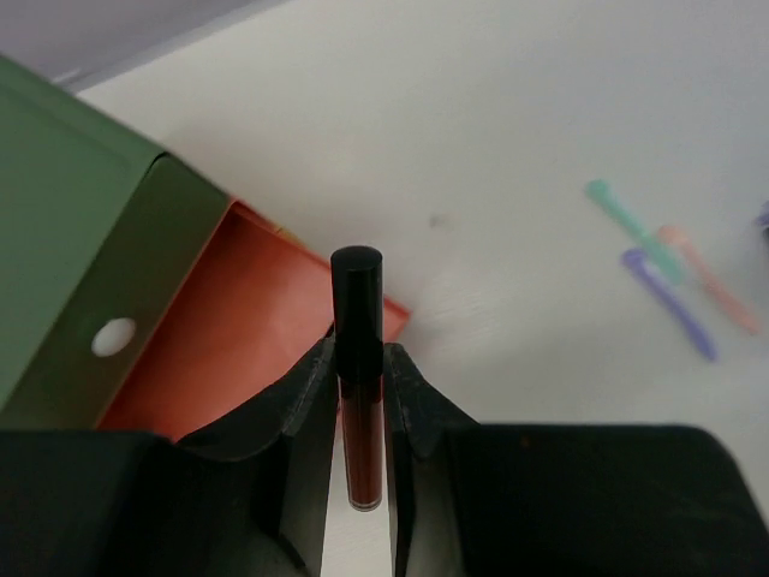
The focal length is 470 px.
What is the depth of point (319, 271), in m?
0.336
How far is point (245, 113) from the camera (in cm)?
44.5
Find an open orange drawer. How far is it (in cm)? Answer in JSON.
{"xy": [216, 349], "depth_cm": 33.8}
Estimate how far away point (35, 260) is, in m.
0.208
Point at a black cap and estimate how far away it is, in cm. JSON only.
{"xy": [357, 289], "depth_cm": 11.8}
